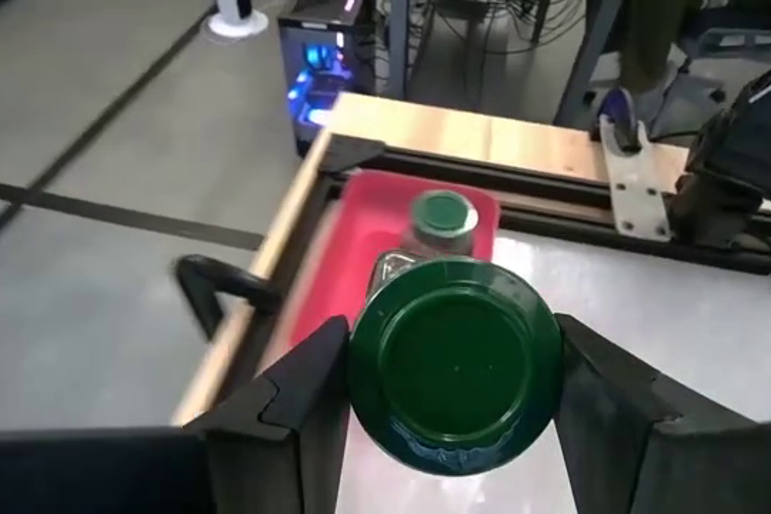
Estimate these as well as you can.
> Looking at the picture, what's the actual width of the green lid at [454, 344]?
~4.2 cm
